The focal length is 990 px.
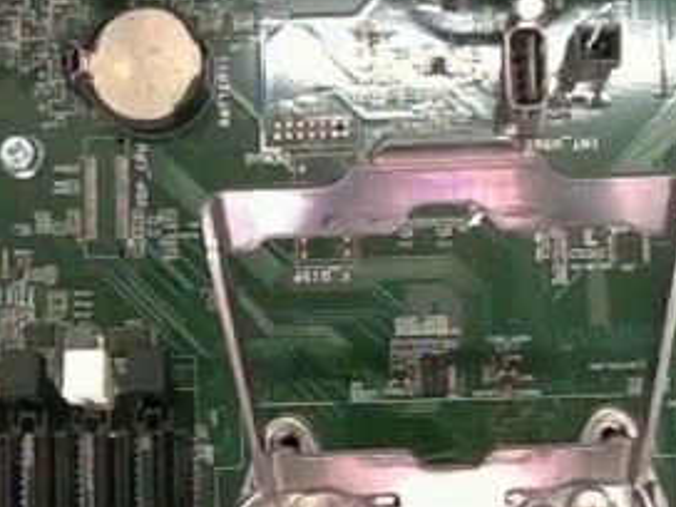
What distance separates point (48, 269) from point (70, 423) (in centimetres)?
2.9

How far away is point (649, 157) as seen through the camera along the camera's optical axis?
17.1 cm

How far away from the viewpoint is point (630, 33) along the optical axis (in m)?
0.174

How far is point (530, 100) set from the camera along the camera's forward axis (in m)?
0.162

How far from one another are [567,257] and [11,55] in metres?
0.105

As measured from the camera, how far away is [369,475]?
0.531 ft

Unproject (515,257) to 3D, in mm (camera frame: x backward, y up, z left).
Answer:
(-170, -1, -31)

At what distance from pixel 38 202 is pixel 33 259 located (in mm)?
10

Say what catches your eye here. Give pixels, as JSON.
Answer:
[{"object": "cpu cover", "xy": [451, 202]}]

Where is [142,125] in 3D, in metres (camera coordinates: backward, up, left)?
(-0.175, 0.022, 0.033)

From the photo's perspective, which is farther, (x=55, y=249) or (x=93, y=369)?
(x=55, y=249)

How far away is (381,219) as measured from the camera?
171mm

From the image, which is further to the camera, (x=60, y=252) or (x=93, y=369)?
(x=60, y=252)

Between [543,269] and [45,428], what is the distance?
0.088 metres

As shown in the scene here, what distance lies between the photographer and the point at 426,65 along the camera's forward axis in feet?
0.578

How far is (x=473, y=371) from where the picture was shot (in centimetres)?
16.8

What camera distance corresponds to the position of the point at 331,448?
0.552 feet

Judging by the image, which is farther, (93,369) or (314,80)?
(314,80)
